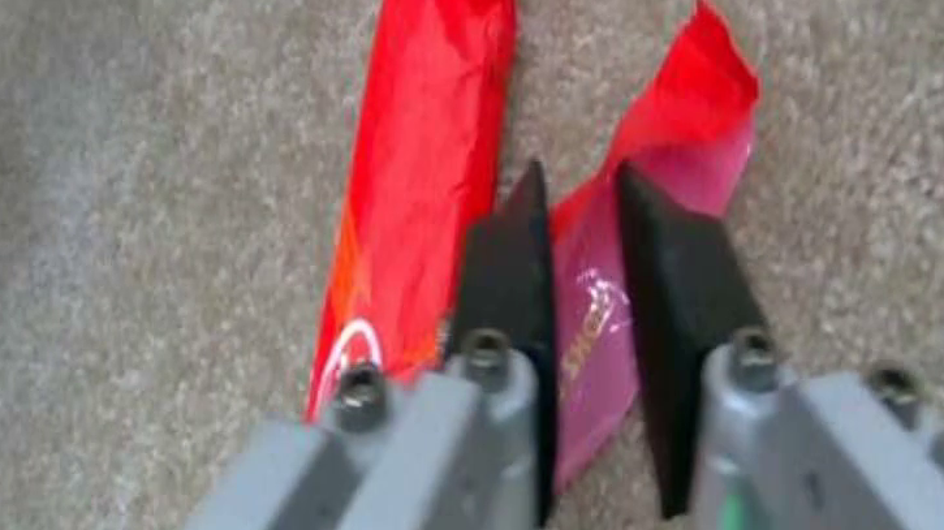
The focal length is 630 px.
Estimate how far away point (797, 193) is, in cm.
14.7
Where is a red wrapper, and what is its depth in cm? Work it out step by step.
Pixel: (444, 46)
Edge pixels: (355, 139), (494, 165)
Size in pixels = sqrt((494 - 355)^2 + (165 - 139)^2) = 141 px
True size ≈ 3.6 cm
Depth = focal length * true size / size in pixels = 630 * 3.6 / 141 = 16.1 cm
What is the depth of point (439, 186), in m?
0.150
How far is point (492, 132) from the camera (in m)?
0.158
